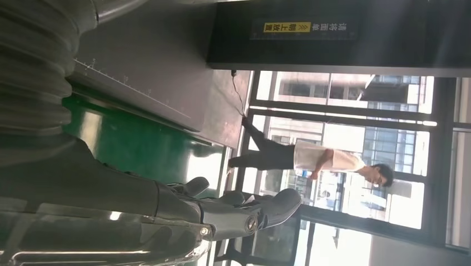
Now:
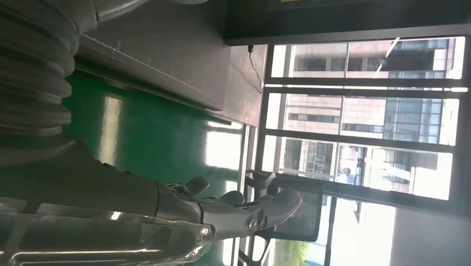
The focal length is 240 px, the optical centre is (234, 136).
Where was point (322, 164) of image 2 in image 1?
[303, 187]
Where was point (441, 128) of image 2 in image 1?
[415, 158]
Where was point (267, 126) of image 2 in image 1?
[249, 147]
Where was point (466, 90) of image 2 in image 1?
[436, 124]
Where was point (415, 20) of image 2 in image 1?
[385, 60]
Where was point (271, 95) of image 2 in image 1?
[255, 116]
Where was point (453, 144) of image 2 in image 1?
[425, 174]
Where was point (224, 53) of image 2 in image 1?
[206, 75]
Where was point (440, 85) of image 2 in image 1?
[413, 118]
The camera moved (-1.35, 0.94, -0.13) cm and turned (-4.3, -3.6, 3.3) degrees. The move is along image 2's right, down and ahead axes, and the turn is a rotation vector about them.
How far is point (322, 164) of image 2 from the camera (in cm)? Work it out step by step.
Match in image 1: (303, 187)
Lens distortion: small
Corrected for the turn = (303, 187) rotated by (4.3, 3.6, -3.3) degrees = (321, 165)
Disparity in x = 321 - 322 = -1 px, too small to triangulate
Depth by eye ≈ 158.6 cm
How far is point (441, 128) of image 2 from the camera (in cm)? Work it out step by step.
Match in image 1: (415, 158)
Lens distortion: small
Corrected for the turn = (415, 158) rotated by (4.3, 3.6, -3.3) degrees = (440, 129)
Disparity in x = 440 - 441 = -1 px, too small to triangulate
Depth by eye ≈ 128.2 cm
